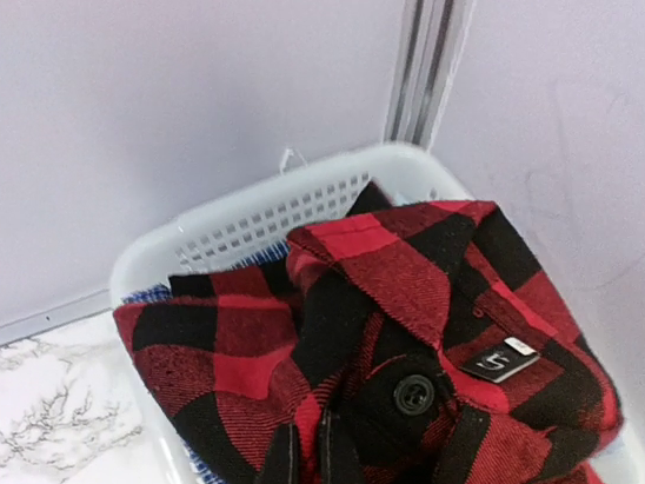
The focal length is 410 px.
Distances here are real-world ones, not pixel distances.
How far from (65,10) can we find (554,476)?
0.922 feet

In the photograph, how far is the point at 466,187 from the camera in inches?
12.71

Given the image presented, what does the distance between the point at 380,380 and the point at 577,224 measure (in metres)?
0.20

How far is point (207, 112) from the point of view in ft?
0.85

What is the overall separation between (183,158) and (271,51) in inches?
4.06

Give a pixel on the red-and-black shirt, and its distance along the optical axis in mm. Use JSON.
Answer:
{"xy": [397, 297], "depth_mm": 109}

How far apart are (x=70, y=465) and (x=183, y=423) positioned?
0.896 feet

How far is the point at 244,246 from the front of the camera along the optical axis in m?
0.31

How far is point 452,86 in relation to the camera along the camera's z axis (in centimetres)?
29.1

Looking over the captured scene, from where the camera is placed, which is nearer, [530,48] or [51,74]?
[51,74]

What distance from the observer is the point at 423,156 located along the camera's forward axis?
31.7 centimetres

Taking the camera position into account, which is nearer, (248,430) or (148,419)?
(248,430)

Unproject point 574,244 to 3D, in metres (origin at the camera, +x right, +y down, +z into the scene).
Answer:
(0.165, 0.002, 0.230)

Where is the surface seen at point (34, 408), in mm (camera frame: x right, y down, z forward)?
(-262, 156, 287)

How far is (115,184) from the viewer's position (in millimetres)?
272

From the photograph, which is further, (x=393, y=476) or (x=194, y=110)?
(x=194, y=110)

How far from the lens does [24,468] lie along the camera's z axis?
255mm

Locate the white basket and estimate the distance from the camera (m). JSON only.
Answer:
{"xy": [278, 209], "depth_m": 0.301}

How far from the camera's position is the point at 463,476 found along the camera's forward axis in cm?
9.0

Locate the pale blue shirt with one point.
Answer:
(210,481)
